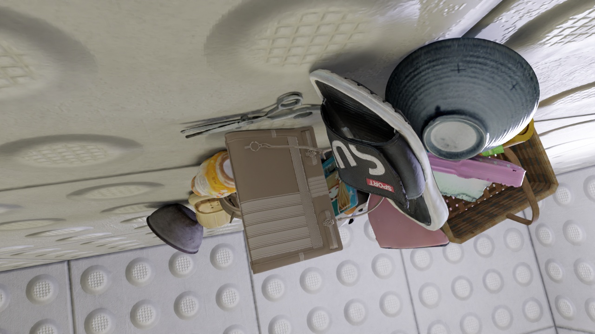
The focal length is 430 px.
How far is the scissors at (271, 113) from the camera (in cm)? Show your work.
Edges: (181, 131), (319, 106)
True size across the view ≈ 15.9 cm
Apparent size = sqrt((319 - 181)^2 + (131 - 106)^2) = 140 px
Depth = focal length * true size / apparent size = 430 * 15.9 / 140 = 48.8 cm
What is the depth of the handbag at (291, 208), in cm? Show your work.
Edges: (266, 129), (297, 262)
True size across the view ≈ 17.7 cm
Apparent size = sqrt((297 - 266)^2 + (262 - 129)^2) = 137 px
Depth = focal length * true size / apparent size = 430 * 17.7 / 137 = 55.6 cm
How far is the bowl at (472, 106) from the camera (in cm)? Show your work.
Edges: (385, 99), (539, 99)
True size across the view ≈ 14.1 cm
Apparent size = 539 - 385 = 154 px
Depth = focal length * true size / apparent size = 430 * 14.1 / 154 = 39.4 cm
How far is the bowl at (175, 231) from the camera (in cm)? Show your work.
Edges: (147, 217), (199, 247)
True size across the view ≈ 14.5 cm
Apparent size = sqrt((199 - 147)^2 + (247 - 217)^2) = 60 px
Depth = focal length * true size / apparent size = 430 * 14.5 / 60 = 103.9 cm
